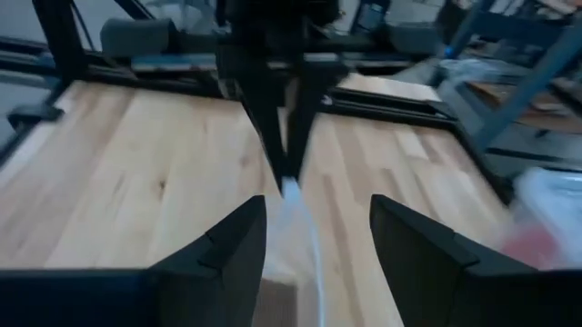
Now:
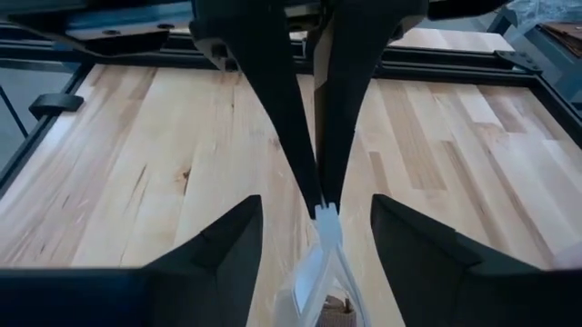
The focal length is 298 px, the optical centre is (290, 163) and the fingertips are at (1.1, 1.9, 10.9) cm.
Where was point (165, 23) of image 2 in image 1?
[198, 66]
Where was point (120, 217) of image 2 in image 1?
[99, 219]
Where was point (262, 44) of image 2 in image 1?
[260, 85]
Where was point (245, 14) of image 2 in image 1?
[252, 67]
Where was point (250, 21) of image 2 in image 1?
[255, 71]
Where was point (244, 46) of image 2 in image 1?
[249, 85]
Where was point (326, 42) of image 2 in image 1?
[299, 87]
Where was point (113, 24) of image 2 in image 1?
[160, 63]
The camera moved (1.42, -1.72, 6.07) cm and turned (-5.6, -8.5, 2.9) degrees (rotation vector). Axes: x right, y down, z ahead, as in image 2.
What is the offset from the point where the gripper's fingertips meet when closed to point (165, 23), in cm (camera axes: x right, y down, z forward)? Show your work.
Same point in image 1: (198, 66)
Lens distortion: small
Corrected for the turn = (198, 66) rotated by (5.6, 8.5, -2.9) degrees = (237, 40)
Disparity in x = 237 - 165 = 72 px
Pixels from centre = 237 - 290 = -53 px
Depth = (focal length * move right - pixels from centre * move ahead) / disparity = (298 * 1.42 - (-53) * 6.07) / 72 = (423.16 - (-321.71)) / 72 = 744.87 / 72 = 10.3 cm
Right of the camera = (x - centre x) * depth / focal length = (165 - 290) * 10.3 / 298 = -4.3 cm
Down from the camera = (y - centre y) * depth / focal length = (23 - 163) * 10.3 / 298 = -4.8 cm
From the fingertips = (right, down, depth) - fingertips = (-4.3, -4.8, 10.3) - (1.1, 1.9, 10.9) = (-5.4, -6.7, -0.6) cm
Would the fingertips close on that exact spot? no
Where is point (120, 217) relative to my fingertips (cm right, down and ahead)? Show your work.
Same point in image 1: (99, 219)
Lens distortion: small
Corrected for the turn = (99, 219) rotated by (5.6, 8.5, -2.9) degrees = (160, 194)
Disparity in x = 160 - 120 = 40 px
Pixels from centre = 160 - 290 = -130 px
Depth = (focal length * move right - pixels from centre * move ahead) / disparity = (298 * 1.42 - (-130) * 6.07) / 40 = (423.16 - (-789.1)) / 40 = 1212.26 / 40 = 30.3 cm
Right of the camera ~ -17.5 cm
Down from the camera ~ 5.6 cm
From the fingertips = (right, down, depth) - fingertips = (-17.5, 5.6, 30.3) - (1.1, 1.9, 10.9) = (-18.6, 3.7, 19.4) cm
Would the fingertips close on that exact spot? no
